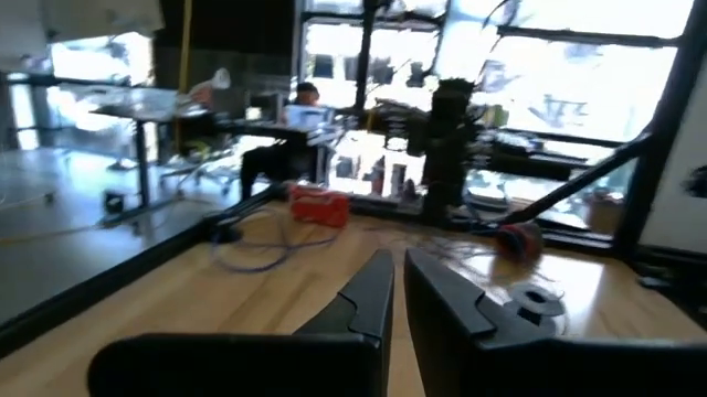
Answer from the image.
Out of pixel column 112, row 151 and pixel column 584, row 94, closest to the camera is pixel column 584, row 94.
Measured point to point, pixel column 10, row 235 and pixel column 665, row 215 are 3.42 m apart.
The estimated distance from pixel column 59, row 203 to pixel column 313, row 19 is 2.75 m.
